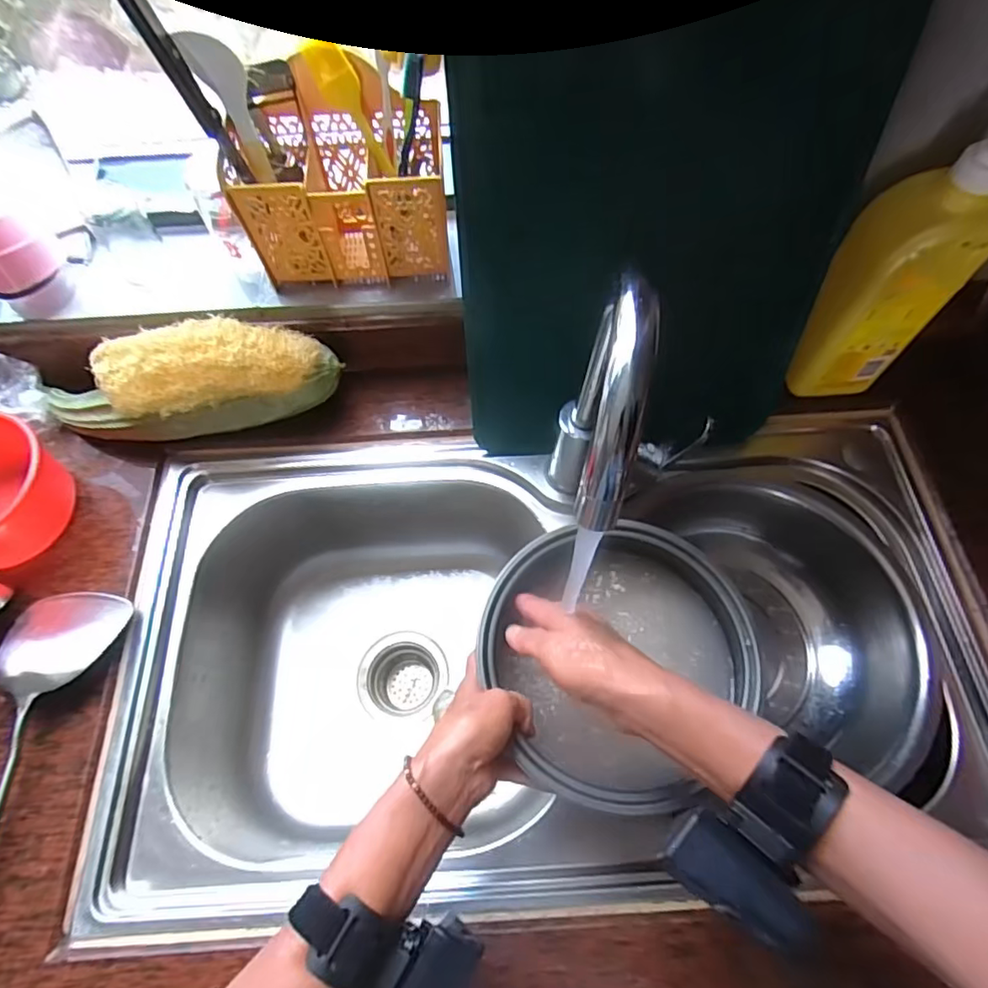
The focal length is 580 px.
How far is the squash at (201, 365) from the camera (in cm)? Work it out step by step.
Endpoints: (46, 404), (337, 357)
True size ≈ 28.4 cm
Size in the image = √((337 − 46)² + (404 − 357)²) = 295 px
Depth = focal length × true size ÷ size in the image = 580 × 28.4 ÷ 295 = 55.8 cm
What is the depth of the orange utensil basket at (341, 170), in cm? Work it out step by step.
Endpoints: (349, 54), (349, 285)
True size ≈ 21.4 cm
Size in the image = 285 − 54 = 231 px
Depth = focal length × true size ÷ size in the image = 580 × 21.4 ÷ 231 = 53.7 cm
